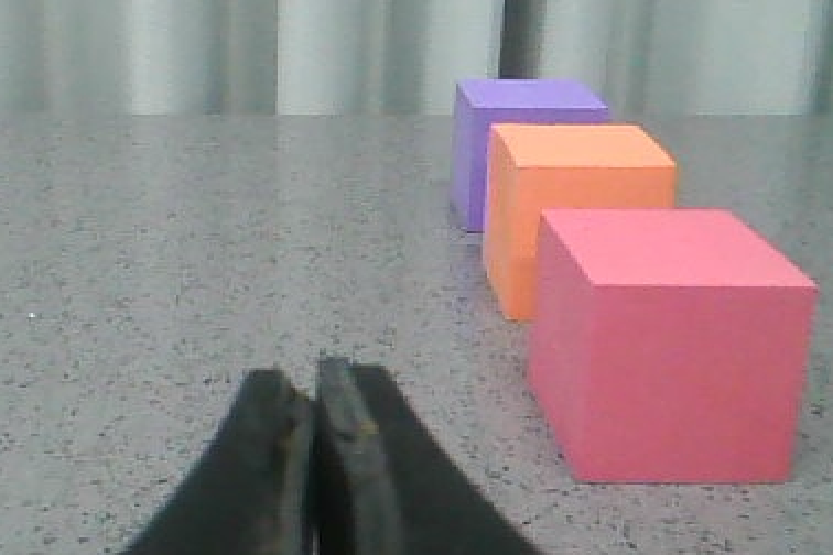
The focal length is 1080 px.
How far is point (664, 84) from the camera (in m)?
0.753
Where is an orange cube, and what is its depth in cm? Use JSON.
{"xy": [545, 166], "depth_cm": 39.0}
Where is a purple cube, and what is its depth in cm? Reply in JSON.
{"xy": [488, 100], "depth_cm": 49.6}
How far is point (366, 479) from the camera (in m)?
0.093
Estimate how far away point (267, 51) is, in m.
0.730
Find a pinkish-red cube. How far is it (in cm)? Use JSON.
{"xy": [673, 320], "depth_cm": 29.0}
